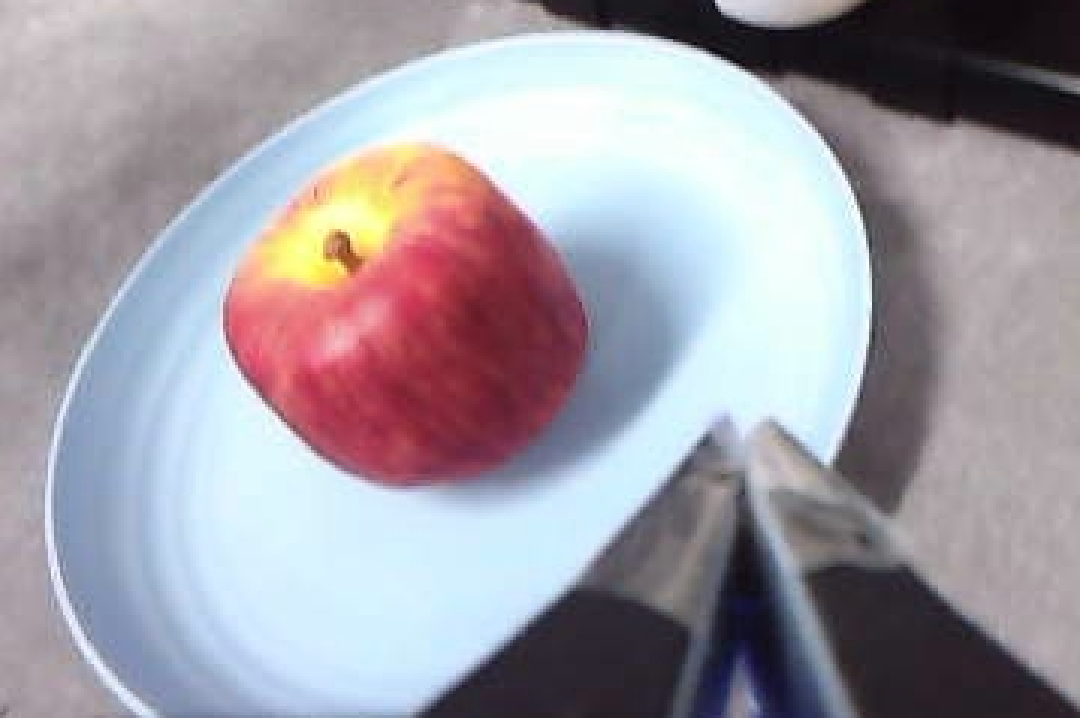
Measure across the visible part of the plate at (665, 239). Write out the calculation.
Real size ≈ 19.8 cm
Edges: (58, 600), (815, 131)
Size in pixels = √((815 − 58)² + (600 − 131)²) = 891 px
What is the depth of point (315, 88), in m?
0.43
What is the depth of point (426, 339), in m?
0.26
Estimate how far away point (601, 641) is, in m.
0.09
